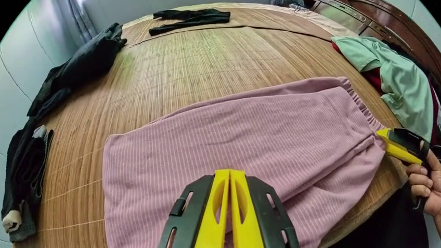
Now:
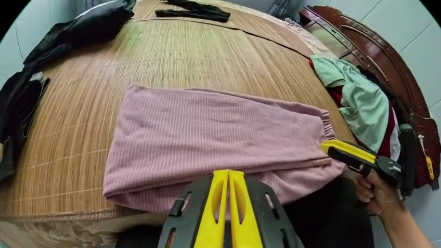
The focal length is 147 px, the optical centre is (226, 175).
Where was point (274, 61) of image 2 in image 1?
[296, 52]
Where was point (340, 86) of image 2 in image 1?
[376, 68]
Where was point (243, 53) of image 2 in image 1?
[257, 52]
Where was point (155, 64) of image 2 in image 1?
[152, 94]
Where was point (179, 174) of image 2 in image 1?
out of view
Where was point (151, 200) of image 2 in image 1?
out of view
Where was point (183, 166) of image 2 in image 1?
out of view
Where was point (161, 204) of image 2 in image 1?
out of view
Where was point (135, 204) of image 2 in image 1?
out of view
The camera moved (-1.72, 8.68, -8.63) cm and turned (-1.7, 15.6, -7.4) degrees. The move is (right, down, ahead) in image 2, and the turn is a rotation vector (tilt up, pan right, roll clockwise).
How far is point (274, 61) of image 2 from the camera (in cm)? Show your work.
In image 1: (296, 52)
Lens distortion: too large to triangulate
Depth ≈ 52.1 cm
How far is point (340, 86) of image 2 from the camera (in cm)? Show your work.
In image 1: (376, 68)
Lens distortion: too large to triangulate
Depth ≈ 54.0 cm
